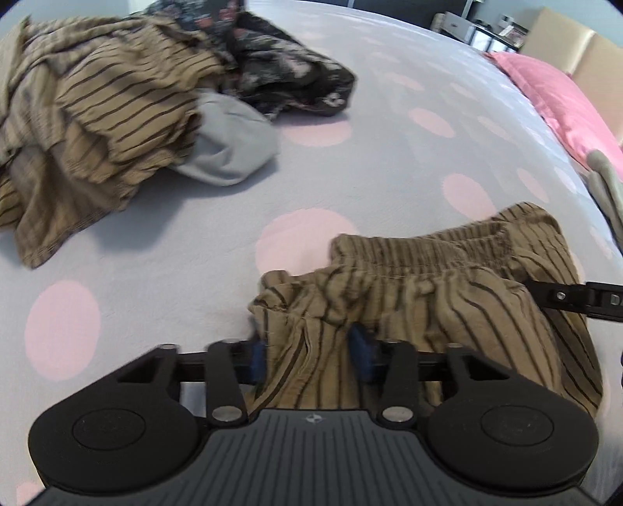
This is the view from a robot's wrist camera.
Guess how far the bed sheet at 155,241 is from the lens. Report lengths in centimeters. 16.8
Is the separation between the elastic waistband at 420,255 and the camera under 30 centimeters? Yes
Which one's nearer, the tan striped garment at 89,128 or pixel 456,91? tan striped garment at 89,128
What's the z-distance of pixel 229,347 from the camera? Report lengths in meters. 0.095
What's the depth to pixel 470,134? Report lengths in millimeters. 350
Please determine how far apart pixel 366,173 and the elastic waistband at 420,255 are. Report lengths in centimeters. 10.5
